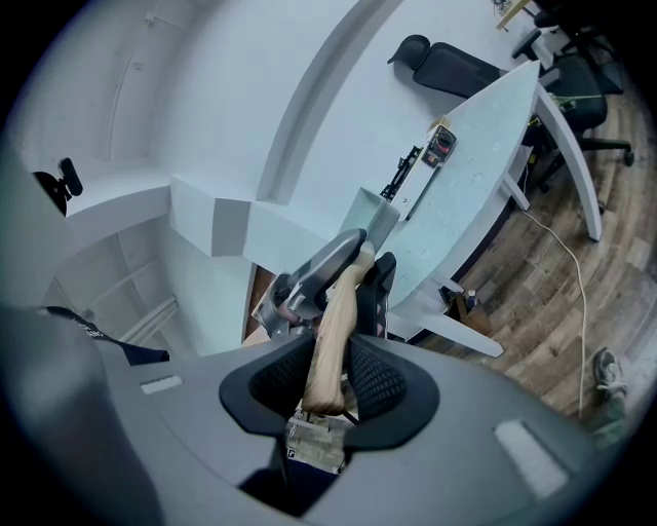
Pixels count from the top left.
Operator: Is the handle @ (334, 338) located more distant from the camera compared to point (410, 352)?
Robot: yep
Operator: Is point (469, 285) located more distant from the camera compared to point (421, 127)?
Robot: yep
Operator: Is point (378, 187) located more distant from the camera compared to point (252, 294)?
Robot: nope
